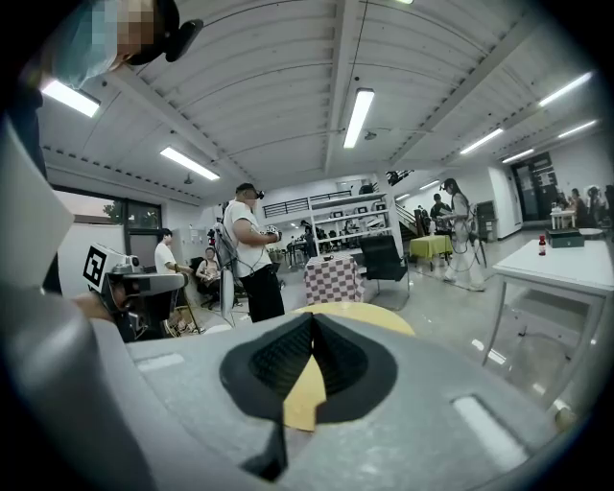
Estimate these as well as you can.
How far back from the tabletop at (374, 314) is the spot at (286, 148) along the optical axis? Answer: Approximately 6.7ft
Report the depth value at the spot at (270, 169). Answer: Approximately 11.0ft
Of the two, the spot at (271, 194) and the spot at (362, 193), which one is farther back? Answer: The spot at (271, 194)
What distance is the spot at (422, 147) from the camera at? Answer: Approximately 9.2ft
